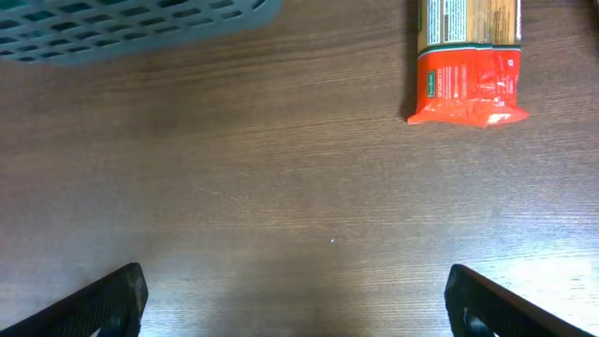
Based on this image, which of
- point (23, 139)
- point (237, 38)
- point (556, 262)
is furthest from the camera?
point (23, 139)

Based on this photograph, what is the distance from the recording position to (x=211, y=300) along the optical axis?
13.73 inches

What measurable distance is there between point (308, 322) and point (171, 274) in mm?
169

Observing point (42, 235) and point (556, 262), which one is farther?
point (42, 235)

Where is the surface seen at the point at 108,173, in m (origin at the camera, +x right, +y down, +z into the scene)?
(-0.238, 0.007, 0.380)

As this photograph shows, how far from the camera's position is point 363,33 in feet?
1.045

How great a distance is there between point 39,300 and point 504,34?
2.023ft

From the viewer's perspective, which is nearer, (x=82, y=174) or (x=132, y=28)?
(x=132, y=28)

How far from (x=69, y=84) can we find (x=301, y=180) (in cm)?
33.5

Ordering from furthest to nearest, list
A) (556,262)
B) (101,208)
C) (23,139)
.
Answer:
(23,139) → (101,208) → (556,262)

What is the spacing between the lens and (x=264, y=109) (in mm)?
339

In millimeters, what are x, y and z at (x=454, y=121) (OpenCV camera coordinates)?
(150, -44, 287)

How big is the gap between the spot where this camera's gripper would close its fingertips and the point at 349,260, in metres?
0.237

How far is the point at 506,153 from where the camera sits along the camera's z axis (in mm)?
288

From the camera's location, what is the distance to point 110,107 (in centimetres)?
38.2

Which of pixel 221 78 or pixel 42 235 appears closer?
pixel 221 78

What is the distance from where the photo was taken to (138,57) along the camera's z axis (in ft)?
1.228

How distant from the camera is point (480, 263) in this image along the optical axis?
291 mm

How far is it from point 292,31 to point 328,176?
0.540 ft

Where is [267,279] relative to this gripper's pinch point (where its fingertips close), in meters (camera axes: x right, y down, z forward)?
(-0.032, 0.088, 0.240)

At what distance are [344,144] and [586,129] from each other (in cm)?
21.9

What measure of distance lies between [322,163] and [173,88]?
20.1 centimetres

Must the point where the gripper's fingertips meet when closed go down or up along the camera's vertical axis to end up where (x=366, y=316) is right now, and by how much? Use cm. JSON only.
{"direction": "down", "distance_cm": 11.9}

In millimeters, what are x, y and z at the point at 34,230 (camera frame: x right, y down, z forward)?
(-352, 84, 403)

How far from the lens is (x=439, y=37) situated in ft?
0.890

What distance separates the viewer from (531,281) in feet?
0.924

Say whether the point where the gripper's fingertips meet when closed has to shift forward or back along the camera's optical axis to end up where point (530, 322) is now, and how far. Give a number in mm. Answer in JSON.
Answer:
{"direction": "back", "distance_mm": 32}
